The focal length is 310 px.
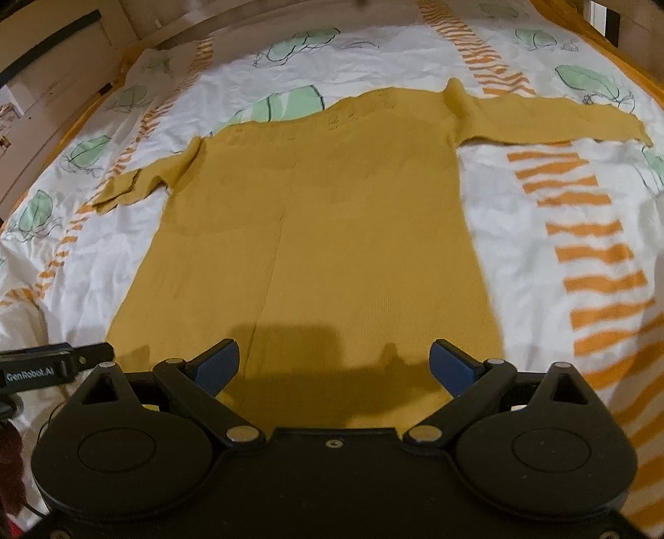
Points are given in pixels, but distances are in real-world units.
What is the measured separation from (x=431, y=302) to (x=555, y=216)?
0.157m

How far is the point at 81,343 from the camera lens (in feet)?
0.947

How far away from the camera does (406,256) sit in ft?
0.793

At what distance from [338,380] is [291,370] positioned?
3.6 cm

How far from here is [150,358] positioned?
0.249m

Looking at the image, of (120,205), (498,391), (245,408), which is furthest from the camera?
(120,205)

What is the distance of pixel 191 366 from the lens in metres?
0.094

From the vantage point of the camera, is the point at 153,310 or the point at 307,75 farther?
the point at 307,75

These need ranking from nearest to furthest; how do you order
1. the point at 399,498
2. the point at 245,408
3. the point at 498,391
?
the point at 399,498 → the point at 498,391 → the point at 245,408

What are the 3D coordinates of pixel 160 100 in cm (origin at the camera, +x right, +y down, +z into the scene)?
(-52.9, -52.1, 71.7)

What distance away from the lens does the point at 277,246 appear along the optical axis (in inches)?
11.29

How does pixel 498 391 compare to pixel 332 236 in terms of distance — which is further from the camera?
pixel 332 236

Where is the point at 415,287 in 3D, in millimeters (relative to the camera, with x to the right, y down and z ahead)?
(58, 10, 226)

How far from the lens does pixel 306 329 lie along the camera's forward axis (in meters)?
0.228

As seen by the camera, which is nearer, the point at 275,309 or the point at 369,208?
the point at 275,309

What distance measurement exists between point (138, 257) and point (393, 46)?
63.1cm

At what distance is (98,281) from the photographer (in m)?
0.348

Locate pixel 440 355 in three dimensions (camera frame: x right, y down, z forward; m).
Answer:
(0.042, 0.033, 0.118)

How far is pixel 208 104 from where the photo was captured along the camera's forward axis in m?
0.593

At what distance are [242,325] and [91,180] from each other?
0.694 m

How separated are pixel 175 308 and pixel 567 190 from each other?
413 millimetres

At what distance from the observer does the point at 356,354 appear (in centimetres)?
20.7

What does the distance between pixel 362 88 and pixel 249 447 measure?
49.8 centimetres
